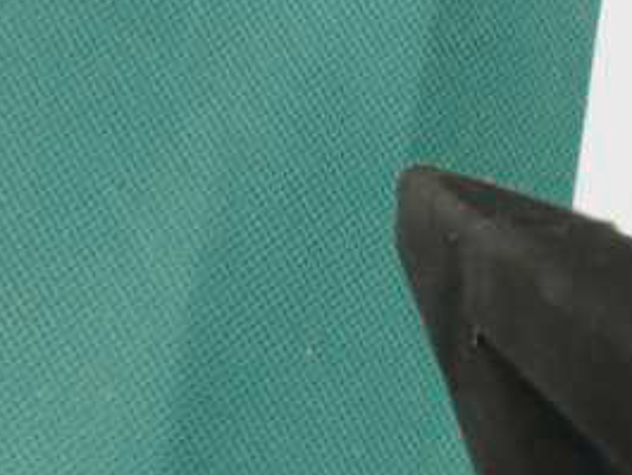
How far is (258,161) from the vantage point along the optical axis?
0.26 metres

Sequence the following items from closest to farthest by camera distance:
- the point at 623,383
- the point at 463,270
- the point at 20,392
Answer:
1. the point at 623,383
2. the point at 463,270
3. the point at 20,392

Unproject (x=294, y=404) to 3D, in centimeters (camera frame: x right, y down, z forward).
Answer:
(-0.4, 2.7, 25.5)

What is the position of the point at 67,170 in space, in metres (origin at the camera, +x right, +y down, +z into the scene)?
(-0.040, -0.011, 0.250)

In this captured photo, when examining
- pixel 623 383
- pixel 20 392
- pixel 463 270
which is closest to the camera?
pixel 623 383

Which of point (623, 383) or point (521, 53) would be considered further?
point (521, 53)

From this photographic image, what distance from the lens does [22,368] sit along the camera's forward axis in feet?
0.80

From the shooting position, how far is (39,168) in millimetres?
248

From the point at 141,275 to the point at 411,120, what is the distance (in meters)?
0.05

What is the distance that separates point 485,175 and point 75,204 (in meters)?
0.07

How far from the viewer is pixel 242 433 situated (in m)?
0.25

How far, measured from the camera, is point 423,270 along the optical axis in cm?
15.2

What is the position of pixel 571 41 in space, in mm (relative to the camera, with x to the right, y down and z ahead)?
(44, -34, 273)

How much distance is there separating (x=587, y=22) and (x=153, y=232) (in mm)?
85

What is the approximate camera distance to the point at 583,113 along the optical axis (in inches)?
10.74

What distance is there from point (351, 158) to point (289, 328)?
1.19 inches

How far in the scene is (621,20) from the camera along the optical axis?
27.5 centimetres

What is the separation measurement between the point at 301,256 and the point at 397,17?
0.04 m

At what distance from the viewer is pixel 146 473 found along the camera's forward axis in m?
0.25

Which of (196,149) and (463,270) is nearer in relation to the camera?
(463,270)

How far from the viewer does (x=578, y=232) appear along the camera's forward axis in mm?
127

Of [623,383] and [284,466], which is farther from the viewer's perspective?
[284,466]
